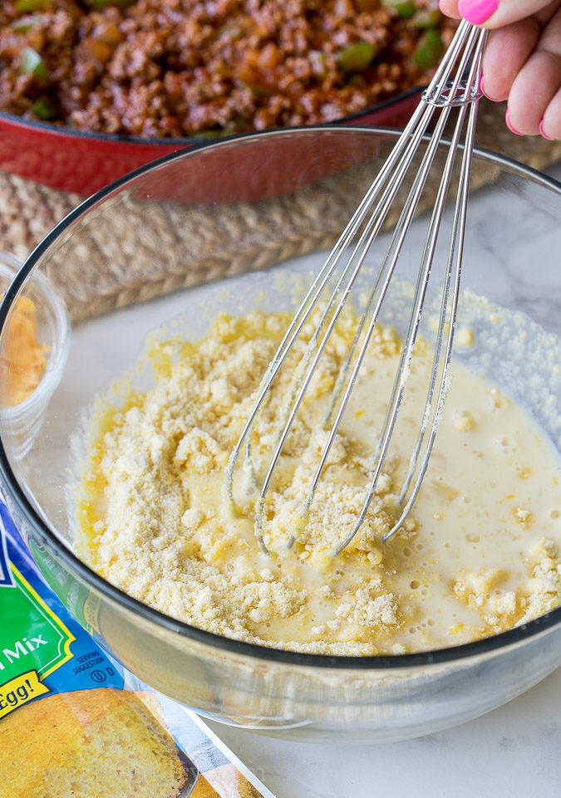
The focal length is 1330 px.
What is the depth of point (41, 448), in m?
0.404
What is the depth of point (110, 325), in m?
0.445
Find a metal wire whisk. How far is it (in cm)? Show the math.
Location: (363, 232)
Edge pixels: (288, 544), (471, 25)
Apparent span = √((471 − 288)² + (544 − 25)²) = 550 px
True span ≈ 15.5 cm
Depth = focal length × true span ÷ apparent span = 1330 × 15.5 ÷ 550 = 37.5 cm
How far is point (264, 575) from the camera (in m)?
0.379
